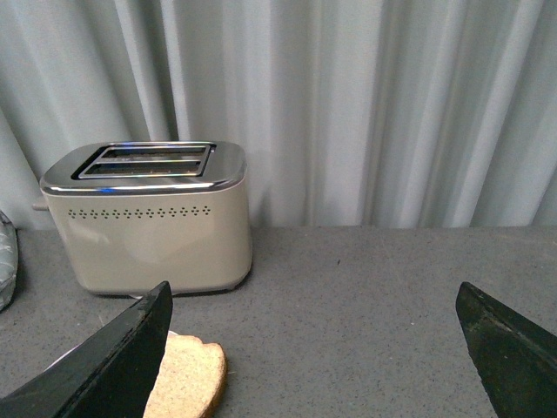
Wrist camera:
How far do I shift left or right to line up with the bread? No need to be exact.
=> 98 millimetres to the left
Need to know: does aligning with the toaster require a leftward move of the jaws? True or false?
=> true
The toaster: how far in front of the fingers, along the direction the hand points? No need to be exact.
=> 283 millimetres
